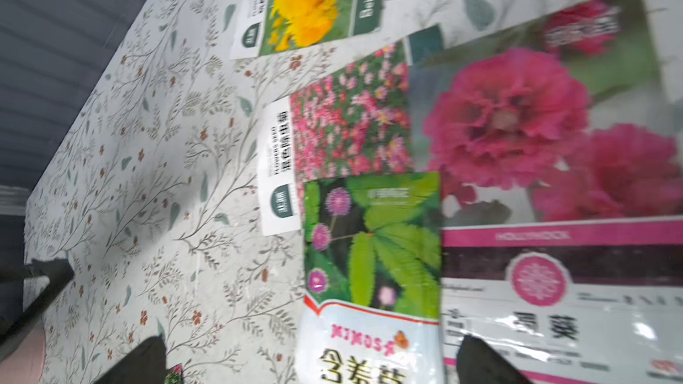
### Shift needed to aim at the hollyhock packet at (553, 152), excluding any forward motion? In cm, please.
12.6 cm to the right; 2.9 cm up

### Estimate how far the green mimosa packet at (369, 266) sits to the left or right of the gripper tips. In cm, please.
3.5 cm to the right

